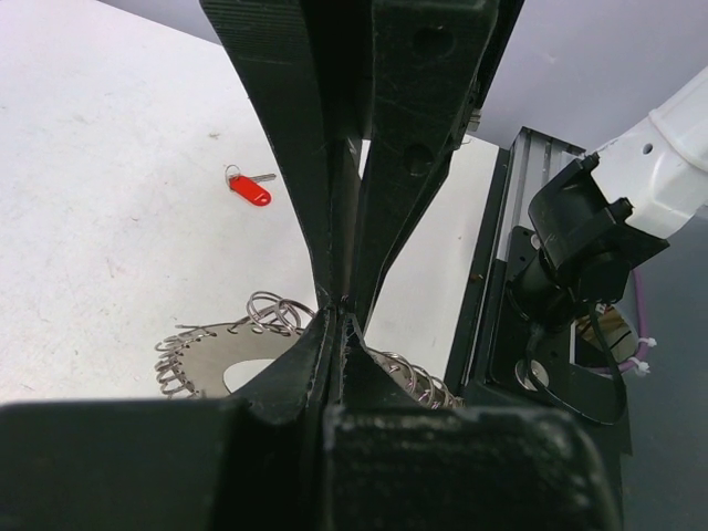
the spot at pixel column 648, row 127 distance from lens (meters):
0.286
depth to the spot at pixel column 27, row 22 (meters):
0.560
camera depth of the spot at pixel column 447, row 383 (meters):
0.360
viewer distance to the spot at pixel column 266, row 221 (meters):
0.428
